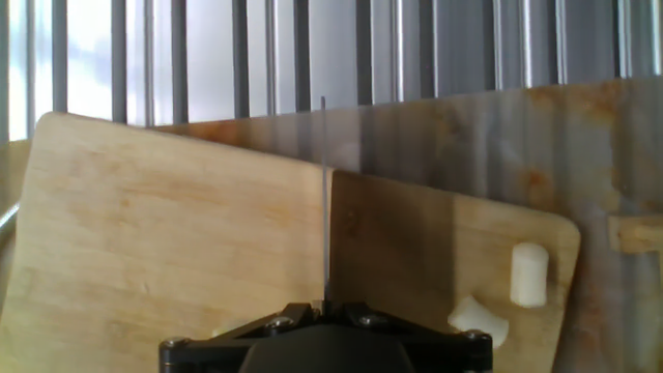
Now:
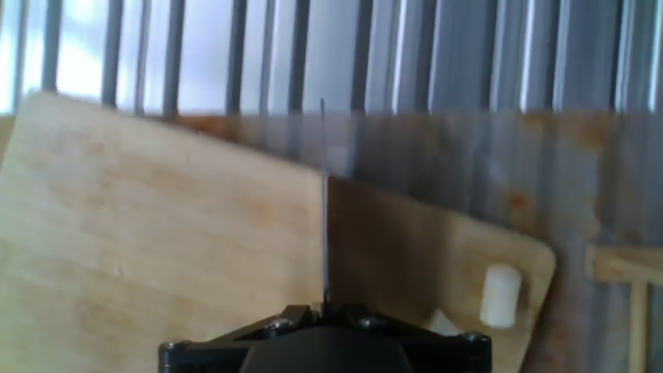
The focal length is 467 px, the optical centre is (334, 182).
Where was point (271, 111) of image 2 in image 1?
[280, 114]
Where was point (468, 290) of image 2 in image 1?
[495, 273]
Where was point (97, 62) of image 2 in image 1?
[106, 87]
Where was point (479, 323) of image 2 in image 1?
[510, 304]
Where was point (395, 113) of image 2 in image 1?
[401, 103]
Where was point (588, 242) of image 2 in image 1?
[611, 215]
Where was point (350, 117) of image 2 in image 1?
[358, 113]
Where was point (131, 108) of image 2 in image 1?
[142, 124]
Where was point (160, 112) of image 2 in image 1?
[171, 126]
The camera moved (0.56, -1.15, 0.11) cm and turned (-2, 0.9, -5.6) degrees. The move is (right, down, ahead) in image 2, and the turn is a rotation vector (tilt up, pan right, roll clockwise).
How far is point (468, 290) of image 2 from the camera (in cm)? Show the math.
In image 1: (495, 273)
Lens distortion: small
With the camera's turn undone = (495, 273) rotated by (2, -0.9, 5.6) degrees = (477, 270)
Parallax in y = 270 - 290 = -20 px
Pixels from centre = 270 - 182 = 88 px
Depth = (focal length * move down - pixels from centre * move ahead) / parallax = (467 * (-1.15) - 88 * 0.11) / (-20) = (-537.05 - 9.68) / (-20) = -546.73 / (-20) = 27.3 cm
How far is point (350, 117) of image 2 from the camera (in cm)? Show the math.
In image 1: (358, 113)
Lens distortion: small
With the camera's turn undone = (358, 113) rotated by (2, -0.9, 5.6) degrees = (358, 99)
Parallax in y = 99 - 117 = -18 px
Pixels from centre = 99 - 182 = -83 px
Depth = (focal length * move down - pixels from centre * move ahead) / parallax = (467 * (-1.15) - (-83) * 0.11) / (-18) = (-537.05 - (-9.13)) / (-18) = -527.92 / (-18) = 29.3 cm
